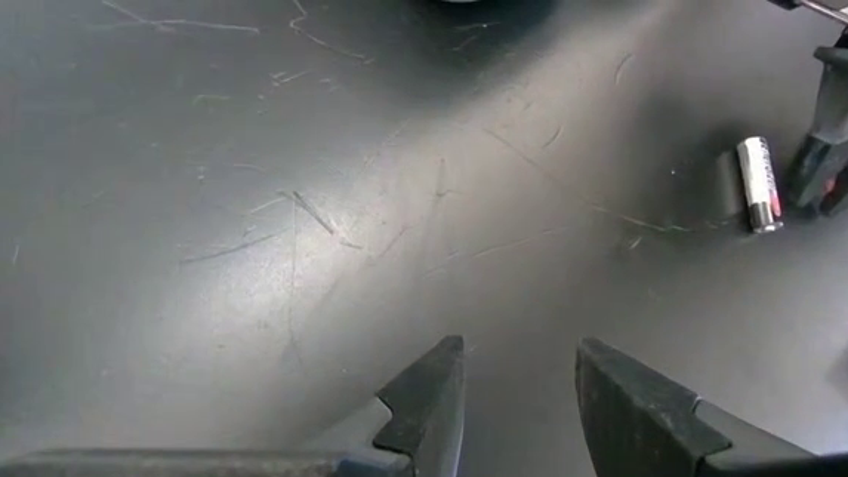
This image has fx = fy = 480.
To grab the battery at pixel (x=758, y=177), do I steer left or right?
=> right
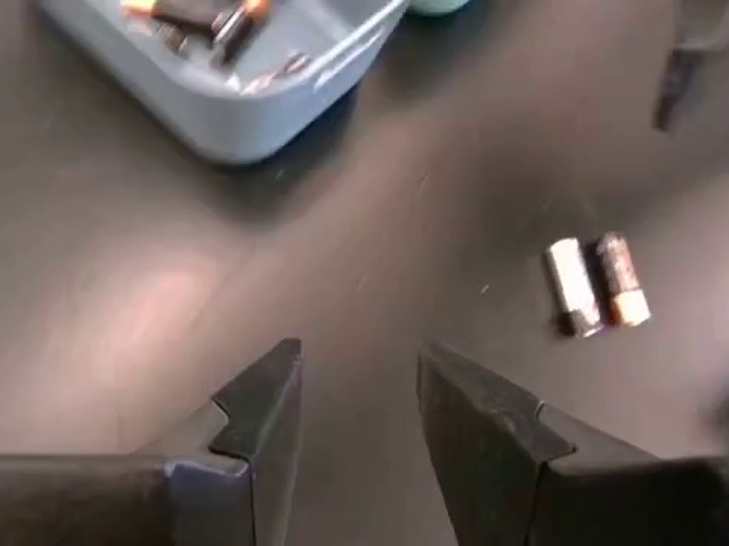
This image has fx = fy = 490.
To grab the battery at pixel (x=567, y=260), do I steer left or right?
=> right
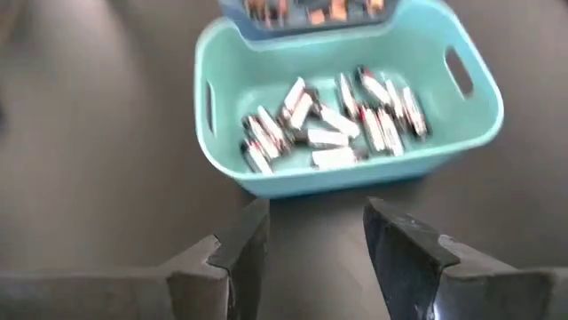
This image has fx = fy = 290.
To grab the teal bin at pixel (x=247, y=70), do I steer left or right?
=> left
